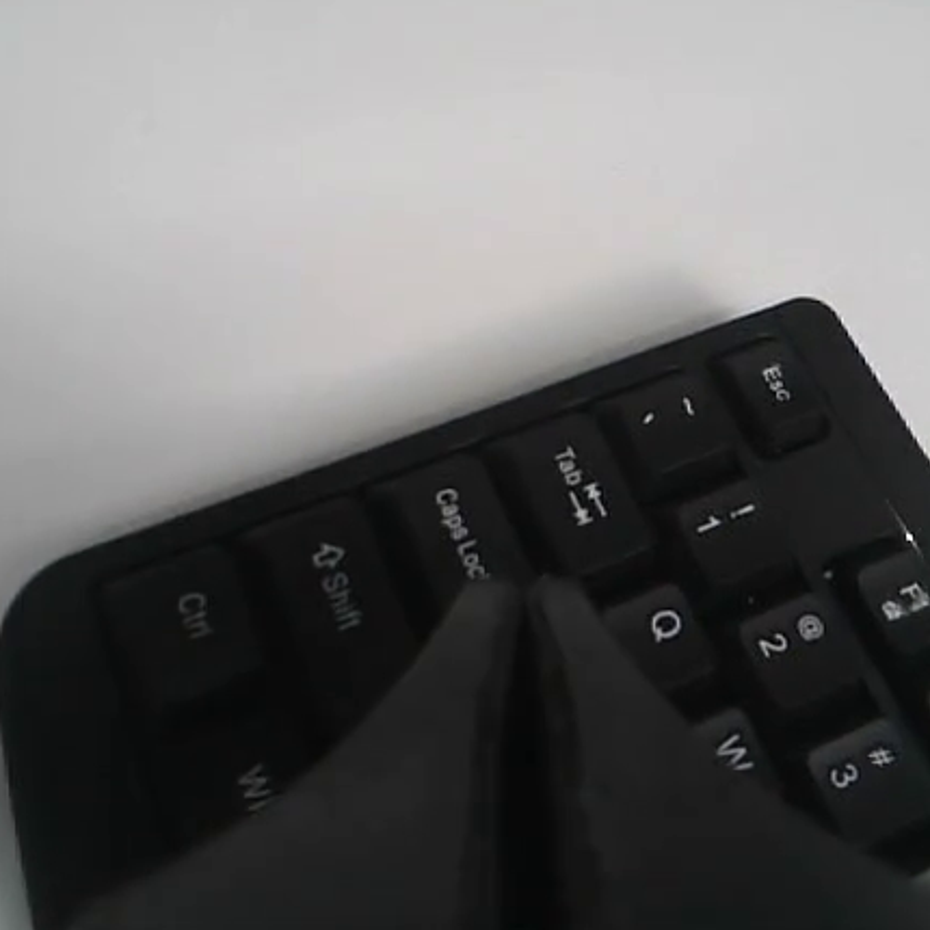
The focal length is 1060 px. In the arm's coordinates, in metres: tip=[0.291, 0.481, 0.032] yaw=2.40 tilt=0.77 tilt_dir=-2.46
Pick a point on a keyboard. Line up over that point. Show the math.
Keyboard: pixel (771, 652)
Where the gripper would land: (469, 754)
Error right in the image ≈ 0.040 m
Error up in the image ≈ 0.012 m
Image right, in the arm's axes = (cos(yaw), sin(yaw)) = (cos(2.40), sin(2.40)) = (-0.737, 0.675)
Image up, in the arm's axes = (-sin(yaw), cos(yaw)) = (-0.675, -0.737)
Move = error right × image right + error up × image up = 0.040 × (-0.737, 0.675) + 0.012 × (-0.675, -0.737) = (-0.038, 0.018) m
New position = tip + move = (0.291, 0.481) + (-0.038, 0.018) = (0.253, 0.499) m
Length of the move = √((-0.038)² + 0.018²) = 0.042 m
Lined up already (within 0.02 m)? 0.042 ≥ 0.02, so no
